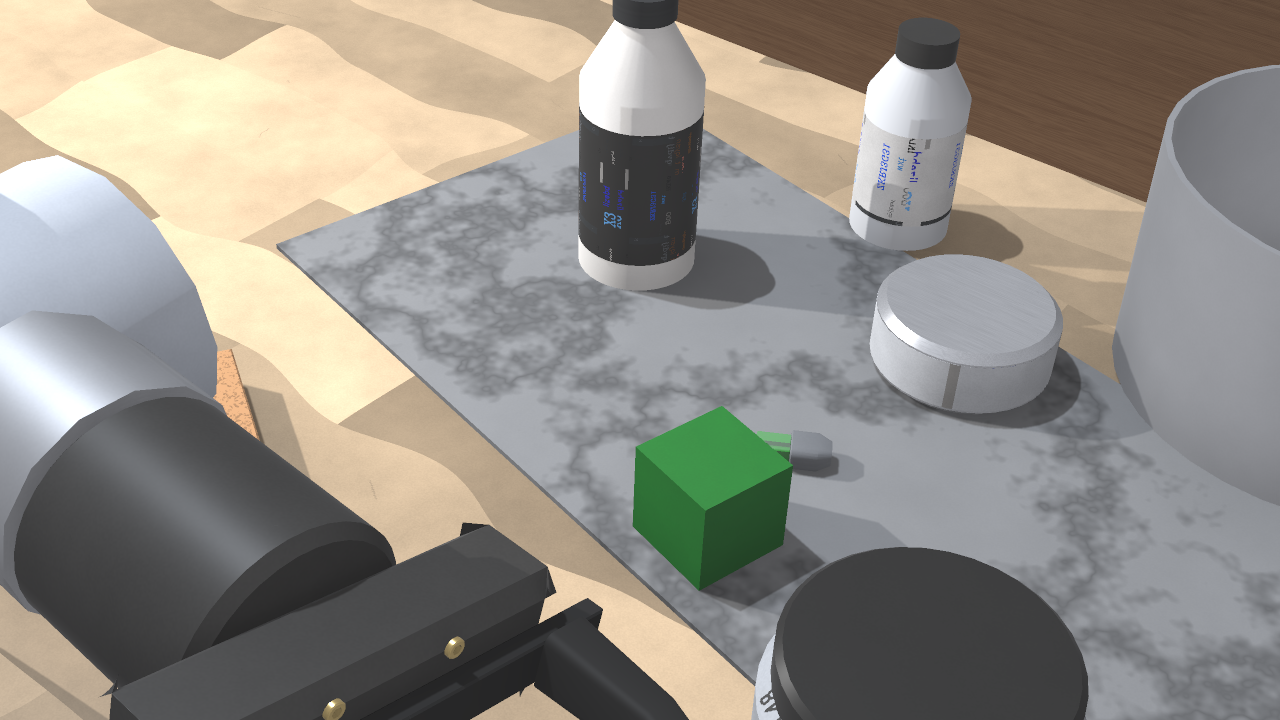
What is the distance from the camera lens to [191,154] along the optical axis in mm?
845

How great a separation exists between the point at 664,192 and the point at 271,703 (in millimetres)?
456

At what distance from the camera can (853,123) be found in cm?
89.6

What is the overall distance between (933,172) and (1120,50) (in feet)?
8.239

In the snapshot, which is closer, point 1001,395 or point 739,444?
point 739,444

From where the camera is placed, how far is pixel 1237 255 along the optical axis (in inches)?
23.75

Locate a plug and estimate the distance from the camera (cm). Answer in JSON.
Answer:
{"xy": [801, 448], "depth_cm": 64.6}

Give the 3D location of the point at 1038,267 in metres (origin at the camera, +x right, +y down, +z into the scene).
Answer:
(0.207, -0.048, 0.783)

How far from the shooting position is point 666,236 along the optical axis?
736 mm

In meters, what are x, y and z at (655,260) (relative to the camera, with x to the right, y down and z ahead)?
(0.008, -0.049, 0.742)

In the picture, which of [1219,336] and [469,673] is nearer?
[469,673]

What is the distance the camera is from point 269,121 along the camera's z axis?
0.876 m

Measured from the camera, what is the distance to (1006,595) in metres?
0.409

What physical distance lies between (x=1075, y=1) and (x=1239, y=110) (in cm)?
268.8

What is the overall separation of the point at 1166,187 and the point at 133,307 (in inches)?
17.38

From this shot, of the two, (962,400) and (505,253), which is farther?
(505,253)

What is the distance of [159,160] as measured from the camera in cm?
83.9

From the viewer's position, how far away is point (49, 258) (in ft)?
1.253
